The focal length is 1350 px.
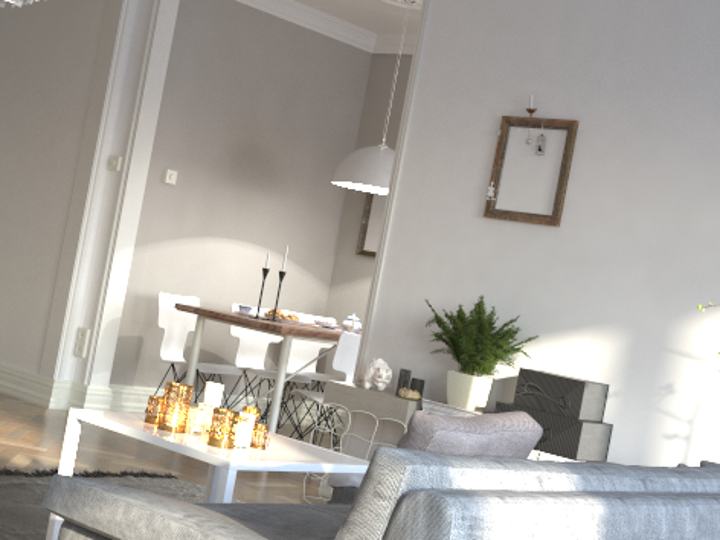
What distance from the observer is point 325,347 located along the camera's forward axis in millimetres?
9216

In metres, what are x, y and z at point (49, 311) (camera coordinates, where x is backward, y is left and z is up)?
(-7.96, 1.85, -0.25)

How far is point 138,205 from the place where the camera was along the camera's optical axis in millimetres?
7953

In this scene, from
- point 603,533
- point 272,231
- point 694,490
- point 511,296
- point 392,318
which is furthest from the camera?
point 272,231

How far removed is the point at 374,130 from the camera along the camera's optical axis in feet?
31.2

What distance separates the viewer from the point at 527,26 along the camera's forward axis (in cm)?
621

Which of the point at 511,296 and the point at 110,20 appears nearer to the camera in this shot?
the point at 511,296

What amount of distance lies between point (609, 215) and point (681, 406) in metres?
0.87

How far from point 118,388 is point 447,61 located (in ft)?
10.1

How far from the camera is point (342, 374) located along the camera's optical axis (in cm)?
941

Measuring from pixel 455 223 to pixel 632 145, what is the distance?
932mm

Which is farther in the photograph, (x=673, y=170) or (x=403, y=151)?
(x=403, y=151)

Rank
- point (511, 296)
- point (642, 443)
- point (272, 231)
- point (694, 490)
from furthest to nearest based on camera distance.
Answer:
point (272, 231) > point (511, 296) > point (642, 443) > point (694, 490)

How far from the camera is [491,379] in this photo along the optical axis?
5.93 meters

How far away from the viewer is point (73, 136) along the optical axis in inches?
316

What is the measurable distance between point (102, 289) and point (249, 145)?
60.3 inches

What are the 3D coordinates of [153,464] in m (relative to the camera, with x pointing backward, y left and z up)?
(-6.50, 1.00, -0.94)

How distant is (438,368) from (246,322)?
4.65ft

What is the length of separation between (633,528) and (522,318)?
10.3 ft

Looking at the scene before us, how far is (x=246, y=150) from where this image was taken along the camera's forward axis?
8.79 metres

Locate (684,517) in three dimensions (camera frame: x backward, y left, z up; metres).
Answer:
(-3.09, -0.72, -0.56)

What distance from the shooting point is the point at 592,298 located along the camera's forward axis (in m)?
5.82

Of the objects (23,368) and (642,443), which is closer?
(642,443)
